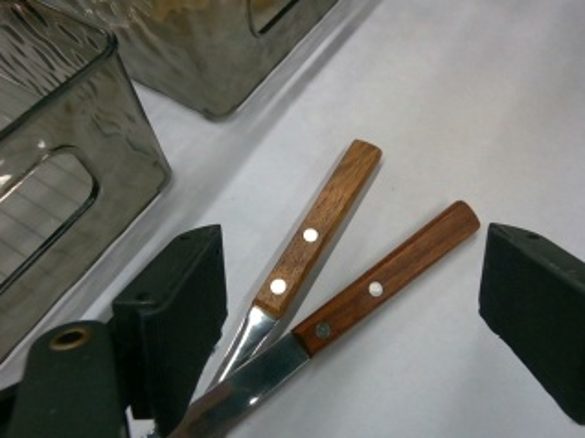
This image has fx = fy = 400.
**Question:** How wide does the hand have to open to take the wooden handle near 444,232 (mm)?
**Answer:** Close to 13 mm.

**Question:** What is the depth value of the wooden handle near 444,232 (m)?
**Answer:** I'd estimate 0.177 m.

